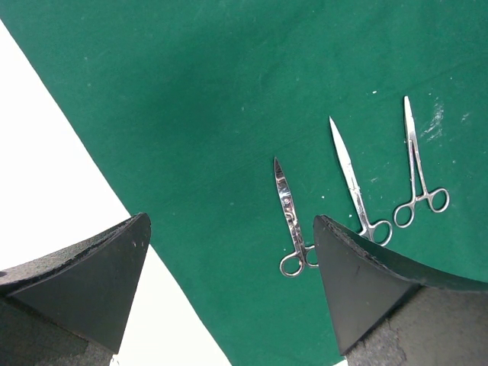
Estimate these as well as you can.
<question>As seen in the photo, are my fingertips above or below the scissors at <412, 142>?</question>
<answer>below</answer>
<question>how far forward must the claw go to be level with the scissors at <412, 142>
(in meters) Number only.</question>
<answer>0.139</answer>
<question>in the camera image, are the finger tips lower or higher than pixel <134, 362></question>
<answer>higher</answer>
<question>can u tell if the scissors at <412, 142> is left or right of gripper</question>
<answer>right</answer>
